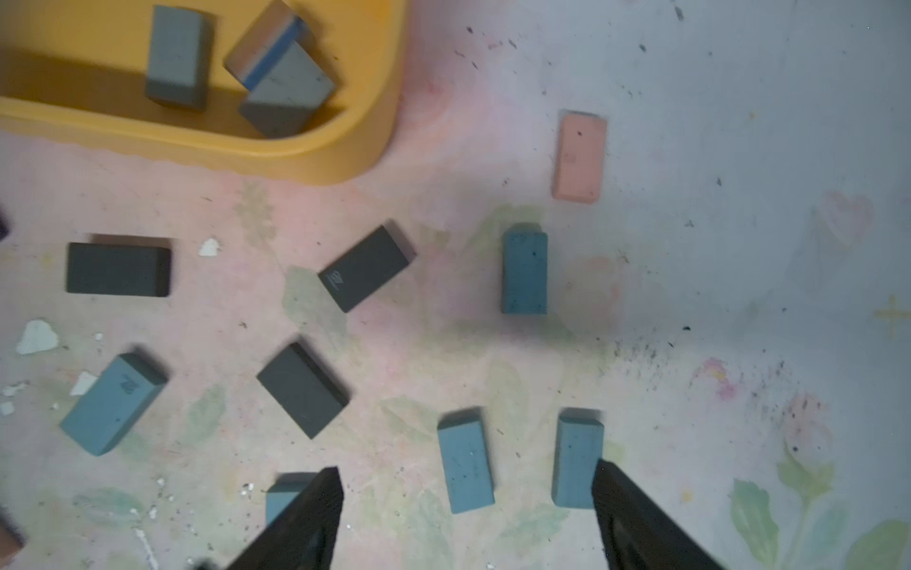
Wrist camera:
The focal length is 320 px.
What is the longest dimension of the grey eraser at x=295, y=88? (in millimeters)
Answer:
45
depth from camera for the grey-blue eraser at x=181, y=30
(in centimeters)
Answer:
16.8
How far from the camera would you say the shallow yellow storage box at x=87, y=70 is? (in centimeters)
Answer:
17.6
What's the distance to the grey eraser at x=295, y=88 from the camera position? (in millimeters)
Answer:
170
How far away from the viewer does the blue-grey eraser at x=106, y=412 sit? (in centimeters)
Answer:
16.7
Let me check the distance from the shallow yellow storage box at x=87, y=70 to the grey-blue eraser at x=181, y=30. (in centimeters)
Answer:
6.1
